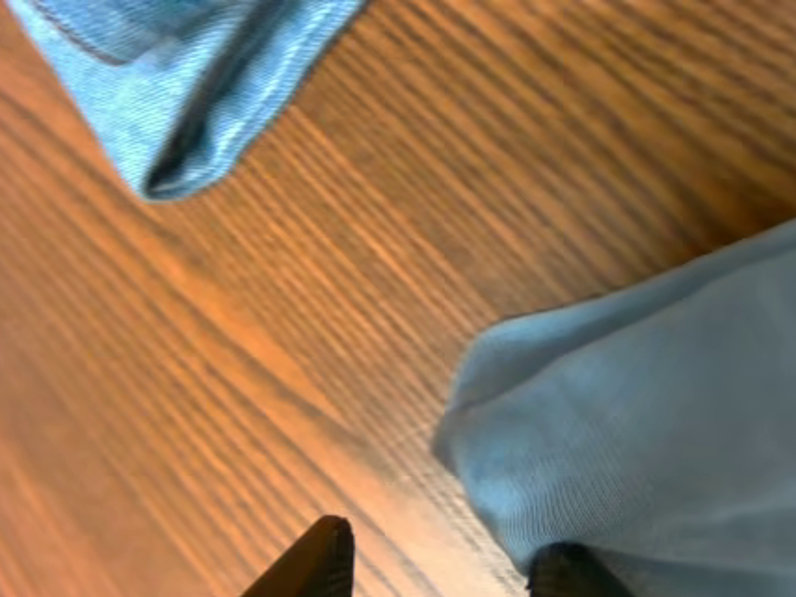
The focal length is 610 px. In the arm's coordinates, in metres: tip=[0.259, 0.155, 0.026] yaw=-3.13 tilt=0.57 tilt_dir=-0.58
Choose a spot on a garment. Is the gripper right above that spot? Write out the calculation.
Garment: pixel (752, 424)
Where the gripper would land: (506, 488)
Gap right in the picture: about 0.042 m
Gap up in the picture: about 0.020 m
Picture right, in the arm's axes = (cos(yaw), sin(yaw)) = (cos(-3.13), sin(-3.13)) = (-1.000, -0.012)
Picture up, in the arm's axes = (-sin(yaw), cos(yaw)) = (0.012, -1.000)
Move = gap right * picture right + gap up * picture up = 0.042 * (-1.000, -0.012) + 0.020 * (0.012, -1.000) = (-0.042, -0.021) m
Target = tip + move = (0.259, 0.155) + (-0.042, -0.021) = (0.217, 0.134) m
Length of the move = sqrt((-0.042)^2 + (-0.021)^2) = 0.047 m
Lined up (within 0.02 m)? 0.047 >= 0.02, so no
